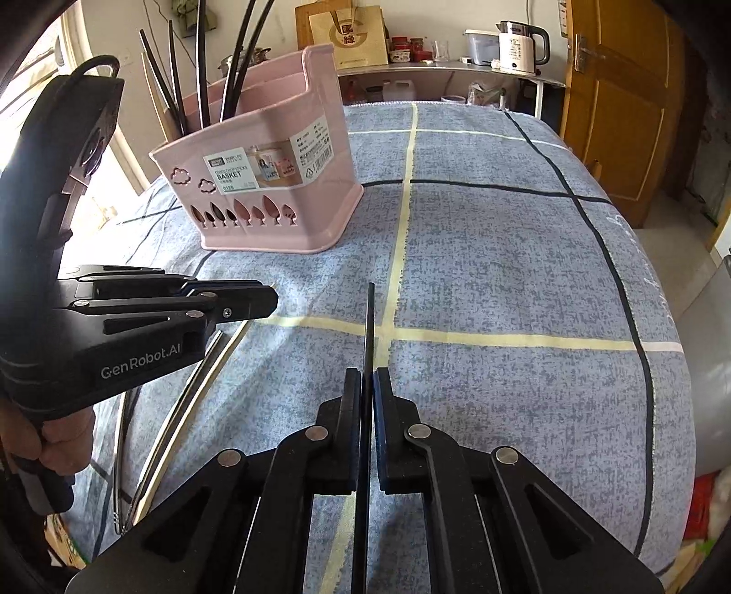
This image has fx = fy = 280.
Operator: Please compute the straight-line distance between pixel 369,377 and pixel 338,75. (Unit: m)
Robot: I get 1.191 metres.
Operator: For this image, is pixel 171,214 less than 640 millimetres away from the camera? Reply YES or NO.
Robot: YES.
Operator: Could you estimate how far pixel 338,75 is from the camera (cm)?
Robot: Looks like 83.3 centimetres.
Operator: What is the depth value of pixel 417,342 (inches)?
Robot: Depth: 5.6 inches.
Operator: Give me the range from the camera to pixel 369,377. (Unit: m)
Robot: Looks like 0.125 metres.
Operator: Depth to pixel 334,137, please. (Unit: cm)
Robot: It's roughly 17.5 centimetres from the lens.
